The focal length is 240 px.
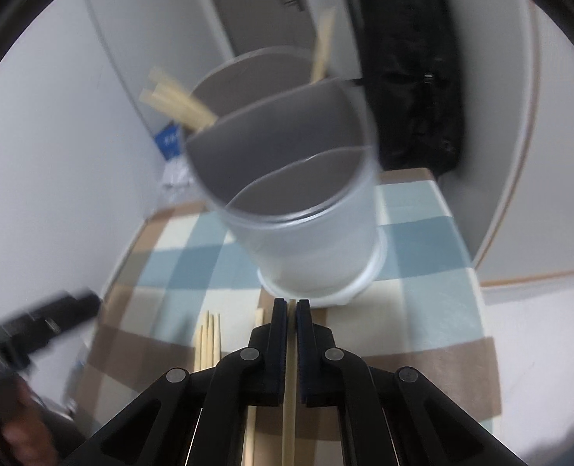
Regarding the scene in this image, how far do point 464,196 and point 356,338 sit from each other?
0.392 meters

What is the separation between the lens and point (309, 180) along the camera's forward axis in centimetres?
13.3

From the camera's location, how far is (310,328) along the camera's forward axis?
0.302 ft

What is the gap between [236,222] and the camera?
125mm

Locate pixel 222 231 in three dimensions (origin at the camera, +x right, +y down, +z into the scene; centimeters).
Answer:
(-8.1, -0.2, 29.5)

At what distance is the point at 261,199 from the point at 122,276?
0.974ft

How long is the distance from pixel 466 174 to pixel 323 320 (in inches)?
15.77

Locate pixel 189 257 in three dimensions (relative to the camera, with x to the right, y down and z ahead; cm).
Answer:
(-12.2, 2.9, 28.1)

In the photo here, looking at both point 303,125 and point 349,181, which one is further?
point 303,125

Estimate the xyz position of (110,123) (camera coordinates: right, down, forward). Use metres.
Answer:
(-0.873, -0.550, 0.854)

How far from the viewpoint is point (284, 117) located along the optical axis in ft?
0.475

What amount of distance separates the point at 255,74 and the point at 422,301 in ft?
0.717

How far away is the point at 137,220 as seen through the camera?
1.063 meters

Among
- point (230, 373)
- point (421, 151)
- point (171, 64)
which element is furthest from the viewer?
point (171, 64)

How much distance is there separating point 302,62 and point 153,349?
29.1 centimetres

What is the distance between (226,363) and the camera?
0.222ft

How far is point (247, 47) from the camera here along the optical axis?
1.841m

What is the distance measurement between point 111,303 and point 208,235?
7.09 inches

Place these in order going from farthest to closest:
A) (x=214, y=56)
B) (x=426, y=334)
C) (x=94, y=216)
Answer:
(x=214, y=56)
(x=94, y=216)
(x=426, y=334)

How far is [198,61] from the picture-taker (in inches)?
59.56

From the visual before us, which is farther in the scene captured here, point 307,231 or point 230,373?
point 307,231

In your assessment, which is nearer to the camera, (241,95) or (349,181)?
(349,181)

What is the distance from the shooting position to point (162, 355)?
0.192m
